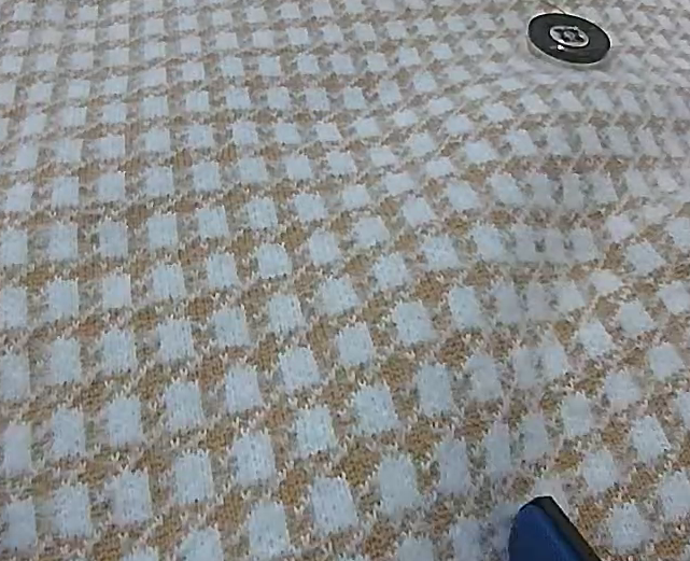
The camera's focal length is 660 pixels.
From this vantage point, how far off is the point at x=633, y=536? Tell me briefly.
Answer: Roughly 10.4 centimeters from the viewpoint.
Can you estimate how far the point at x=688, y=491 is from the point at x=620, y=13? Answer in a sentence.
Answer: The distance is about 17.5 centimeters.
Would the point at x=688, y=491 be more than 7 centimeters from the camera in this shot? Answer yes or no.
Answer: yes
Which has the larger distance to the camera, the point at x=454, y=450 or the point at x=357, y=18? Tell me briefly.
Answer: The point at x=357, y=18.
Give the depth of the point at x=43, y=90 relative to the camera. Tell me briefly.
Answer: About 15.8 centimeters from the camera.
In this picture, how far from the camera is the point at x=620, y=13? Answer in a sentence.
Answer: Its depth is about 21.2 centimeters.
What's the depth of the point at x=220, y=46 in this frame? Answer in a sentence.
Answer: The point at x=220, y=46 sits about 17.9 centimeters away.
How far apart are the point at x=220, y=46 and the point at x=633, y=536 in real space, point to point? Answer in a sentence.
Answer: They're about 16.0 centimeters apart.
